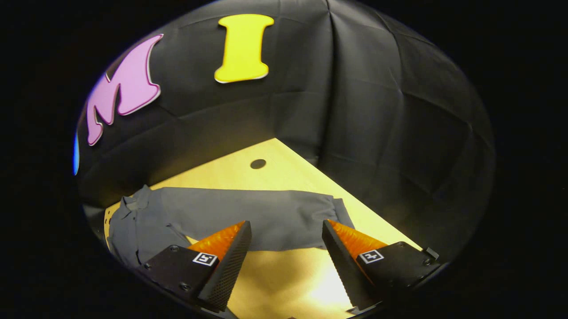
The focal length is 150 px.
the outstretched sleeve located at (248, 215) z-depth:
0.30 m
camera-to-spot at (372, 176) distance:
0.54 m
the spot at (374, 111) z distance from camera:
0.40 m
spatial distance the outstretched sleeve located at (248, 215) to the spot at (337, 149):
0.46 m
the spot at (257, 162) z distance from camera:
0.47 m
